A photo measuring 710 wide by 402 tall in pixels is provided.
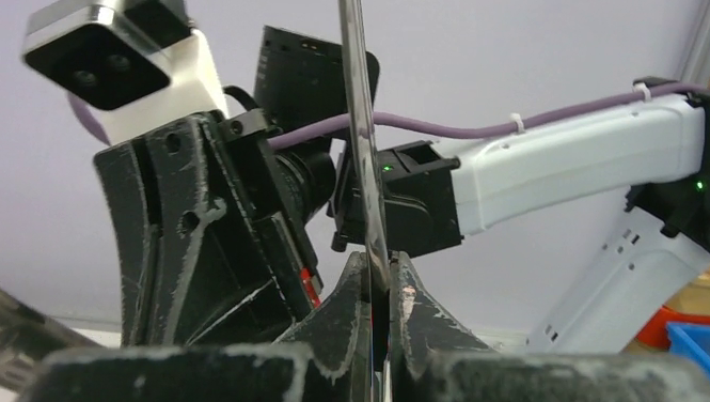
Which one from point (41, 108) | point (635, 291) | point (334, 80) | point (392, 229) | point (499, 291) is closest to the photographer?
point (334, 80)

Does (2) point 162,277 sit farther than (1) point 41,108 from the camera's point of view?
No

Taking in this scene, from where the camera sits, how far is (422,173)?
0.283 metres

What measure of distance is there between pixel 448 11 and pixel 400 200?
38.0cm

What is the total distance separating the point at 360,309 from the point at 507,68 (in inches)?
22.27

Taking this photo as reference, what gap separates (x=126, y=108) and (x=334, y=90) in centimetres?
10.4

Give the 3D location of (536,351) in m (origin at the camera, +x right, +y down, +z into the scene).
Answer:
(0.160, 0.132, 0.393)

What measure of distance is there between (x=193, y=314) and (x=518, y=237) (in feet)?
1.973

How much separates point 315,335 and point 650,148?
30.1 centimetres

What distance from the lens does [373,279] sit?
0.377 ft

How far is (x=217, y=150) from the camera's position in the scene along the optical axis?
7.52 inches

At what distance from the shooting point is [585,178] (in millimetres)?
301

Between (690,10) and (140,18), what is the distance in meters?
0.658

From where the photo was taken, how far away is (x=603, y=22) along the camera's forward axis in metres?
0.565

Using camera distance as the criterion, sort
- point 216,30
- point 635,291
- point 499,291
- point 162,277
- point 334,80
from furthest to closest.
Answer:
1. point 499,291
2. point 216,30
3. point 635,291
4. point 334,80
5. point 162,277

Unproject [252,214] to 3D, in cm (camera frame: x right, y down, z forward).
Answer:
(-4.3, 0.6, 20.2)

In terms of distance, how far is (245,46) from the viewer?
0.595 meters

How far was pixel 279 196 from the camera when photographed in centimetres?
20.5

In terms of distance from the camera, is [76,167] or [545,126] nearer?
[545,126]

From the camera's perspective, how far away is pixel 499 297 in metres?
0.726

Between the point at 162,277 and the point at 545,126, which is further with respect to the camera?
the point at 545,126

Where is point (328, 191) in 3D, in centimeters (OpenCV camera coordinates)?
(-1.6, -0.6, 28.7)

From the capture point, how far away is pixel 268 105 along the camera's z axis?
264mm
